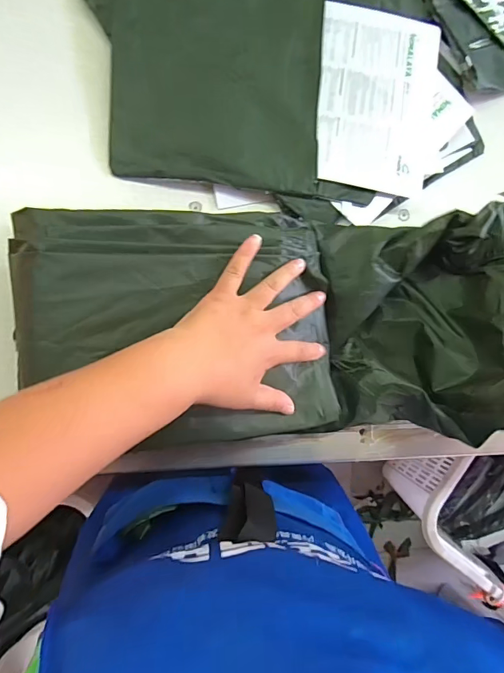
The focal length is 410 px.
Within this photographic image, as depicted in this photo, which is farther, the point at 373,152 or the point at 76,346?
the point at 373,152

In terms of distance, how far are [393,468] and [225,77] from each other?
120.5 cm

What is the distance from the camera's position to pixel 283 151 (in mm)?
443

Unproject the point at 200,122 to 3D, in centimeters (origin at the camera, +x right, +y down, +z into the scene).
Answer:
(-5.4, -22.8, 44.0)

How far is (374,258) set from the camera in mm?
419

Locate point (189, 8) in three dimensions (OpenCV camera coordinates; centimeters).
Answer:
(-6.7, -35.3, 44.2)

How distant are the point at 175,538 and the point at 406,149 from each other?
0.464 meters

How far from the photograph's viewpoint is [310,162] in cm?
44.2

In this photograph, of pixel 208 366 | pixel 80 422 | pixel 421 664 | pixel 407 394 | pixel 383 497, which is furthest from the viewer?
pixel 383 497

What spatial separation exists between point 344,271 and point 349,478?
1.105 m

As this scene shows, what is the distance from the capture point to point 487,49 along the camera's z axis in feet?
1.609

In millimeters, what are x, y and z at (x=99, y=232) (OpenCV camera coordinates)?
(-126, -86, 353)

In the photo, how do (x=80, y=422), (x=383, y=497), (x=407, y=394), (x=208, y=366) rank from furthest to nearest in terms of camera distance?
(x=383, y=497)
(x=407, y=394)
(x=208, y=366)
(x=80, y=422)

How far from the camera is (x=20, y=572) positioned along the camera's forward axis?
0.932 metres

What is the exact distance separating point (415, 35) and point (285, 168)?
22.6cm

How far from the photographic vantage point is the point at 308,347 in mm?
388

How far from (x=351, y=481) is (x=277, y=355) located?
1.142m

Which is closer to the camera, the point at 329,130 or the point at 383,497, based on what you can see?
the point at 329,130

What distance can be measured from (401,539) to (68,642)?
1.452 meters

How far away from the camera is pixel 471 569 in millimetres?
1008

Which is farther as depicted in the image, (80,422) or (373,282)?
(373,282)

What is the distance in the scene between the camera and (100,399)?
0.274m

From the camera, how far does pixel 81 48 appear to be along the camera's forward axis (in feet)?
1.486
